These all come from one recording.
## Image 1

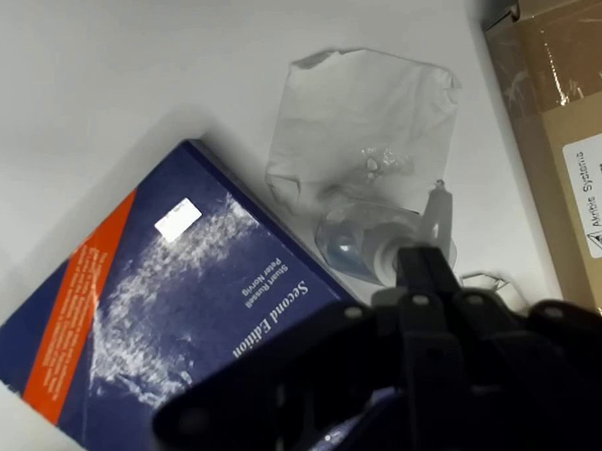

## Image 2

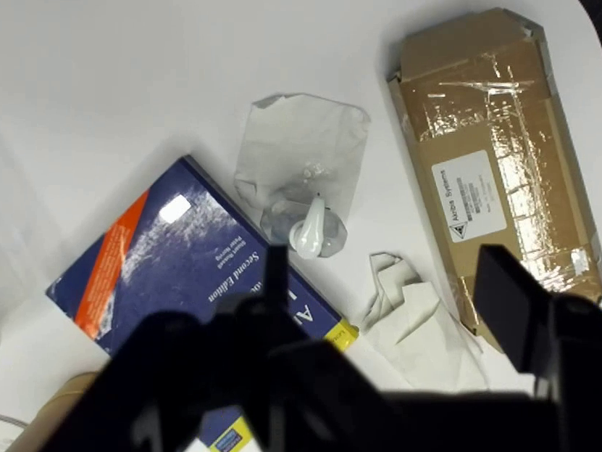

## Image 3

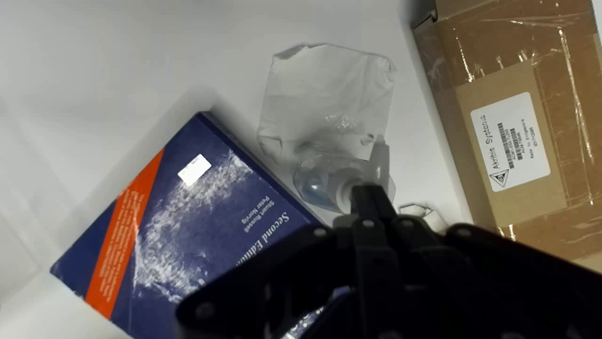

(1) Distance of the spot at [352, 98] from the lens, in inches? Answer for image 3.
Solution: 13.0
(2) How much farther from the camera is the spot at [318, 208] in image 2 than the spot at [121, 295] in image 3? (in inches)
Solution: 3.8
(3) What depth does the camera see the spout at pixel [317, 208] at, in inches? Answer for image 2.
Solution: 14.7
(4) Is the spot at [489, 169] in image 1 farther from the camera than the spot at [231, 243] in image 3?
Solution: Yep.
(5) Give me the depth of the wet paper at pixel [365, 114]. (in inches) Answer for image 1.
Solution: 12.8
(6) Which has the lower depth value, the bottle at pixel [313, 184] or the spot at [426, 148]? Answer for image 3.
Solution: bottle at pixel [313, 184]
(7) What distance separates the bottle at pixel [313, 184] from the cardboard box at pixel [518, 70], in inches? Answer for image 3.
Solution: 8.0
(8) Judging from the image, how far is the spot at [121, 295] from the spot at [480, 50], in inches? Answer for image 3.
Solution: 14.1
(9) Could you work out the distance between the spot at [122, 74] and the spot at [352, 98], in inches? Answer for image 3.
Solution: 8.2
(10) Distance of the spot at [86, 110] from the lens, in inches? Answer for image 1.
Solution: 12.4
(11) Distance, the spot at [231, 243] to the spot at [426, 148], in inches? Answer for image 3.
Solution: 8.3
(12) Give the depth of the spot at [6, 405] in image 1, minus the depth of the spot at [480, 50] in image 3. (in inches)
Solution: 1.7
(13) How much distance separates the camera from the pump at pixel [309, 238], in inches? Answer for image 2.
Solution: 14.5
